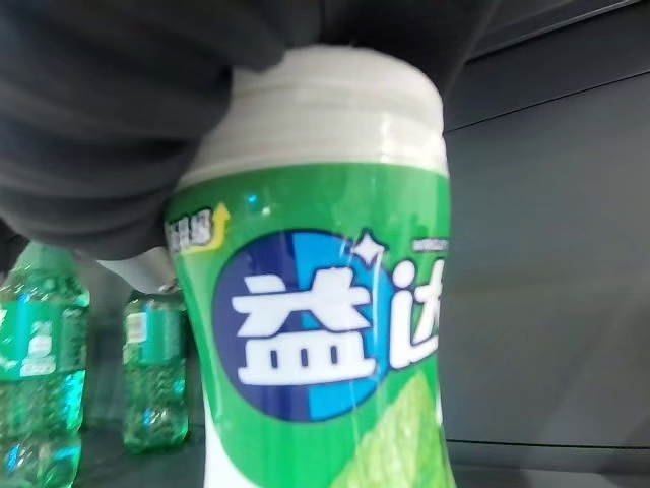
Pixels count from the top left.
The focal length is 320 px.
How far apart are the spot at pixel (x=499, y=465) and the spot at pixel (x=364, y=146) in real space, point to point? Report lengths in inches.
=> Approximately 12.2 inches
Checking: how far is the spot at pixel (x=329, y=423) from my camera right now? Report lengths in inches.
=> Approximately 2.2 inches
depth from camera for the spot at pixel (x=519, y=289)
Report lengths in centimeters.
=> Approximately 27.7 centimeters
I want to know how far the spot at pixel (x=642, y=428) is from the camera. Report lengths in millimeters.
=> Approximately 232 millimeters
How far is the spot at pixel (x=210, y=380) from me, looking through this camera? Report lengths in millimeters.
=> Approximately 64 millimeters
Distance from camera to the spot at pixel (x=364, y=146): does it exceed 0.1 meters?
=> No
